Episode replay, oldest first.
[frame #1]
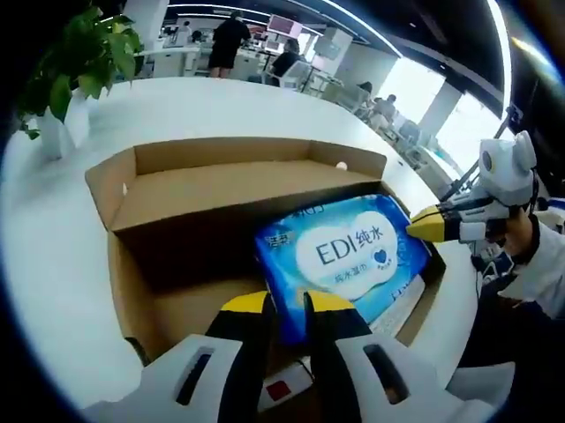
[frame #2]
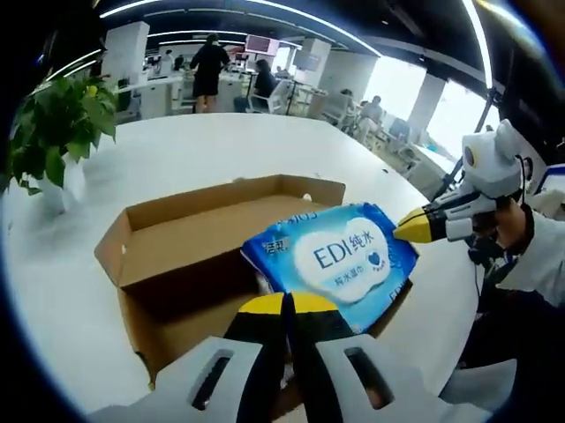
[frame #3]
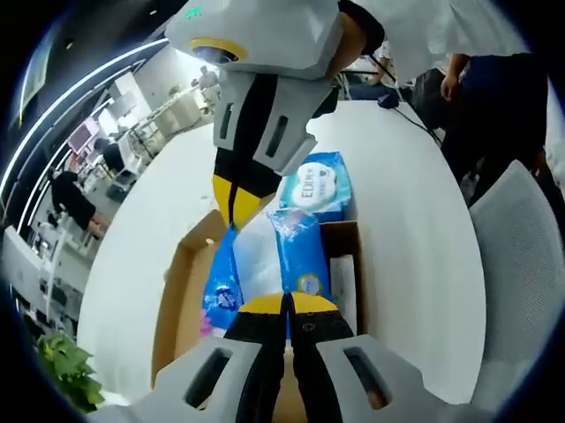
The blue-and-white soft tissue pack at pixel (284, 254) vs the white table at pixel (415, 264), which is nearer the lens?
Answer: the blue-and-white soft tissue pack
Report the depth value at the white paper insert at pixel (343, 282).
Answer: approx. 0.186 meters
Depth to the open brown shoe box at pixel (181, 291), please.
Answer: approx. 0.265 meters
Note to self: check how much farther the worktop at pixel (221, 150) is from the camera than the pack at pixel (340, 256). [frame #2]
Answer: approx. 0.332 meters
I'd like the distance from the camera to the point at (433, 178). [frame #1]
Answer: approx. 1.681 meters
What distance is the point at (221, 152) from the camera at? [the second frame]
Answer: approx. 0.475 meters
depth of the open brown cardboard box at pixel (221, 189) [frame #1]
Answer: approx. 0.143 meters
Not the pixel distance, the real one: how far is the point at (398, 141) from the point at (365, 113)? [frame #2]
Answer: approx. 0.962 meters
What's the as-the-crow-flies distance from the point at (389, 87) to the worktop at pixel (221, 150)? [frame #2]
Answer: approx. 5.344 meters
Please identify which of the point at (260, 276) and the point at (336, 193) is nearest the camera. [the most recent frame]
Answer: the point at (260, 276)
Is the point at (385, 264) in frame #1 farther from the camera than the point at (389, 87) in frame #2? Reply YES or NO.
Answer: NO
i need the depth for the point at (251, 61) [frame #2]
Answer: approx. 2.289 meters
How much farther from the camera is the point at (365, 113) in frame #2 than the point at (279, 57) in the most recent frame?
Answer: 3.114 meters
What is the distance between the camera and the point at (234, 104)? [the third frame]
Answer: approx. 0.110 meters
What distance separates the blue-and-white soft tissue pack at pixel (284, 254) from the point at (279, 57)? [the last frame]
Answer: approx. 0.125 meters
